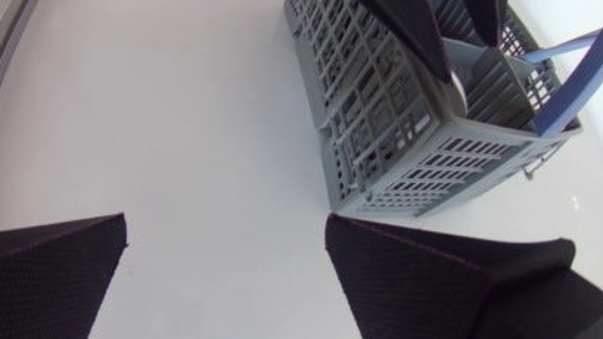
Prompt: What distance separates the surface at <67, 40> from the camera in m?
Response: The z-distance from the camera to the surface at <67, 40> is 0.207 m.

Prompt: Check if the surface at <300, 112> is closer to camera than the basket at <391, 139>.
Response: no

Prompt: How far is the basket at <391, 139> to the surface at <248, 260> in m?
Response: As the crow flies, the basket at <391, 139> to the surface at <248, 260> is 0.104 m.

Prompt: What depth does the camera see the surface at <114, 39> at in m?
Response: The surface at <114, 39> has a depth from the camera of 0.222 m.

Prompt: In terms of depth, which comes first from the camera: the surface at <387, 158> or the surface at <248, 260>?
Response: In this photo, of the surface at <387, 158> and the surface at <248, 260>, the one closer to the camera is the surface at <387, 158>.

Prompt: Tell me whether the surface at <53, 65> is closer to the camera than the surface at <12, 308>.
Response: no

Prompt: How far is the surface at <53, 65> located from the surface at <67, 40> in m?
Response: The distance separating the surface at <53, 65> and the surface at <67, 40> is roughly 0.029 m.

